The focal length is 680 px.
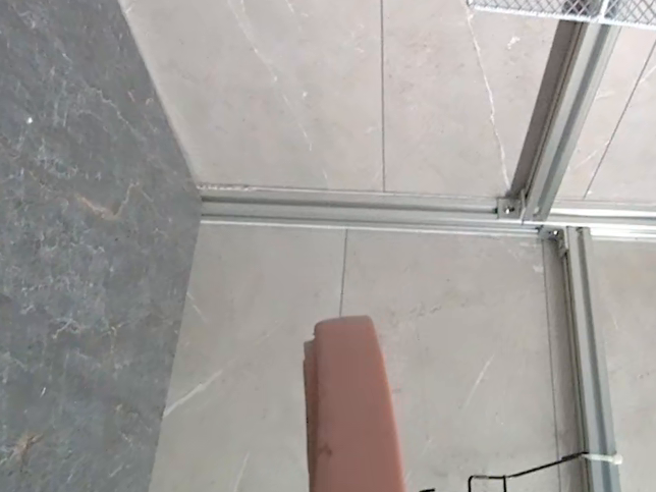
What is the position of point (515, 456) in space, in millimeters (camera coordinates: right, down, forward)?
(212, 217, 761)

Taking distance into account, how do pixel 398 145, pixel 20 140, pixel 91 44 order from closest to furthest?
pixel 20 140, pixel 91 44, pixel 398 145

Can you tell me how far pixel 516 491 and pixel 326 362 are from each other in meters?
0.71

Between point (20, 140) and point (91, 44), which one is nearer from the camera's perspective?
point (20, 140)

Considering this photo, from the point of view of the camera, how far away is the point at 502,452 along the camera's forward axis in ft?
2.50

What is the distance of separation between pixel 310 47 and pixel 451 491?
46.6cm

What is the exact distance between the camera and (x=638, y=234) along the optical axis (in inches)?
33.70

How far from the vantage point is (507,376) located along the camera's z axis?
31.53 inches

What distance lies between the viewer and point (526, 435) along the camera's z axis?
2.526ft

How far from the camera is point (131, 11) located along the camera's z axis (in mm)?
636

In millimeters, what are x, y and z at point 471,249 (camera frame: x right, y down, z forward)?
(188, 1, 875)

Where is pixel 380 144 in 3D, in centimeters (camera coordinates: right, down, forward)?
(6.3, -11.2, 78.3)

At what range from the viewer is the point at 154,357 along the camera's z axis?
712 mm

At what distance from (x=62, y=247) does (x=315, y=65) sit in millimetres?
299

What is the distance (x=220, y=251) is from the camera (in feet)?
2.95

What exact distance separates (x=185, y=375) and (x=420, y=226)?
338 mm

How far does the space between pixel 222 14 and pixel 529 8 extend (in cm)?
30.6

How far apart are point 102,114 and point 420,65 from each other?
11.83 inches

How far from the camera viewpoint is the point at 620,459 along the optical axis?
2.457 ft

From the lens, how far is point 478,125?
0.74 meters

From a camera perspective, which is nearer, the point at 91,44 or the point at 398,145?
the point at 91,44

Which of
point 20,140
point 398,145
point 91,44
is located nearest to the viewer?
point 20,140
